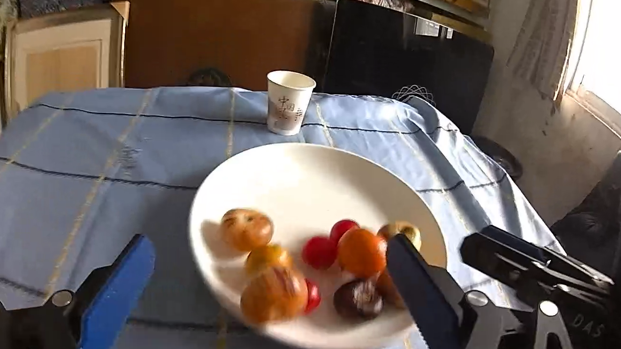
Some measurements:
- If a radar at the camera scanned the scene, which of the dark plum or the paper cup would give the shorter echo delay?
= the dark plum
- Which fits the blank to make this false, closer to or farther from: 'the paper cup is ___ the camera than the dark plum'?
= closer to
